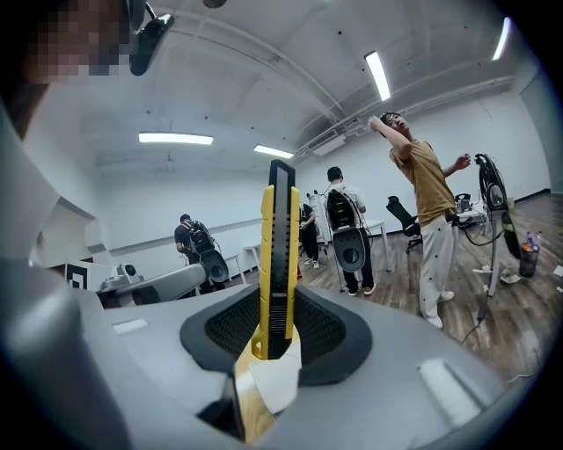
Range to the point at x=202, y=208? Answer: 272 cm
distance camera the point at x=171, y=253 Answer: 219 cm
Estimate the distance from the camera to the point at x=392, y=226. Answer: 254 cm
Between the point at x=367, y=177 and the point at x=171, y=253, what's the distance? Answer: 462 cm
